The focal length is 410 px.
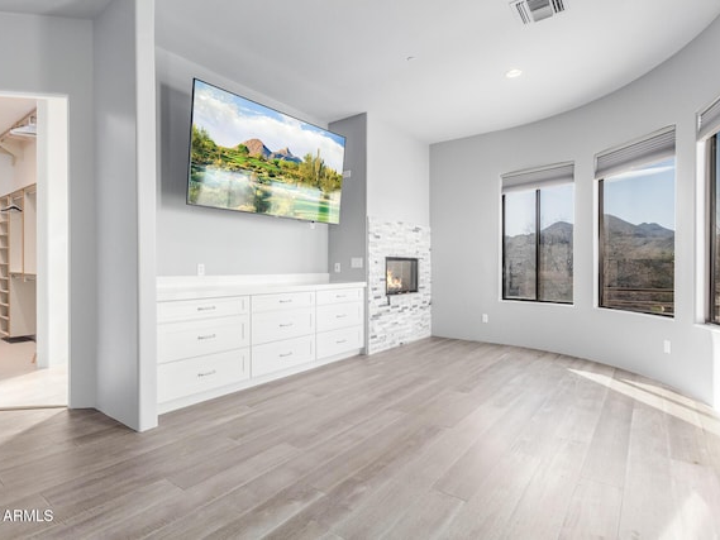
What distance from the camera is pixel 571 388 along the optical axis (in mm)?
3509

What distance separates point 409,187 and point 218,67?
9.25 feet

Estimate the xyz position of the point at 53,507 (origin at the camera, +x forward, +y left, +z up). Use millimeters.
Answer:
(1822, 1352, -1052)

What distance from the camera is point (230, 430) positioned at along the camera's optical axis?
8.72ft

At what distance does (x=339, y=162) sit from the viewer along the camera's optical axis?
4.70 m

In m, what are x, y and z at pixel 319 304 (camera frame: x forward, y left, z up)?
(4.30, 0.43, -0.36)

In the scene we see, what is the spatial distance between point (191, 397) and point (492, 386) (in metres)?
2.52

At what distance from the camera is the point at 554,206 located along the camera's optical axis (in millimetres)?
5090

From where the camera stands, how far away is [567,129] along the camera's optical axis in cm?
478

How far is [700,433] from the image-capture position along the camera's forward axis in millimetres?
2577

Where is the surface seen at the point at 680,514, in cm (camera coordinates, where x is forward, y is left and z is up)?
(173, -139, -106)

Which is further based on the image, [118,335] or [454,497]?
[118,335]

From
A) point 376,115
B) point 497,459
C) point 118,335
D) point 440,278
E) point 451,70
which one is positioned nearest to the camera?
point 497,459

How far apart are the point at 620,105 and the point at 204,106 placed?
4077 millimetres

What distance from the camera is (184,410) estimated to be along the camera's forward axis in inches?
120

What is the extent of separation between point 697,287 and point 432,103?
3098 millimetres

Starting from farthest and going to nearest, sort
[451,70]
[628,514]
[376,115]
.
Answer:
[376,115] > [451,70] > [628,514]

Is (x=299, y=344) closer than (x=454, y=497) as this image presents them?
No

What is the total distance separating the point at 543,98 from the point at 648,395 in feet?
10.2

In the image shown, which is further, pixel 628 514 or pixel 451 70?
pixel 451 70

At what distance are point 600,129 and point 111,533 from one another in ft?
17.3

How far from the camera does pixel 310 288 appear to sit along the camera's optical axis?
13.6ft

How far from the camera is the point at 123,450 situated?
2.36 meters
